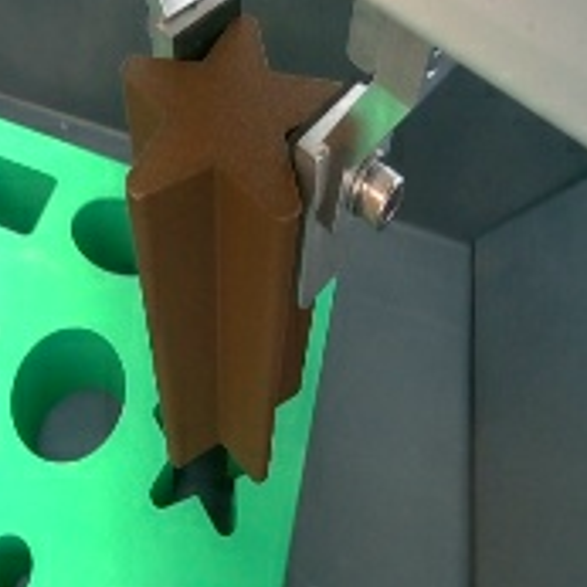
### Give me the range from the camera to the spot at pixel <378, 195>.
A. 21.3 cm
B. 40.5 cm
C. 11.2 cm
C

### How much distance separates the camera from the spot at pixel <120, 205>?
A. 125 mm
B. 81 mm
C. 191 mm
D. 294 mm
D

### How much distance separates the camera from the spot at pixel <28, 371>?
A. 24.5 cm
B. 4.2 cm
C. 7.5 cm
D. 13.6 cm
A

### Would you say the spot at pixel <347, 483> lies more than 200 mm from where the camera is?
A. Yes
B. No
A

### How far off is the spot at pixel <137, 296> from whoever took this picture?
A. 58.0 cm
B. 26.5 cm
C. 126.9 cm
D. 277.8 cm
B

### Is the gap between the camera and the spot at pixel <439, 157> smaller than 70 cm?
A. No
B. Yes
B

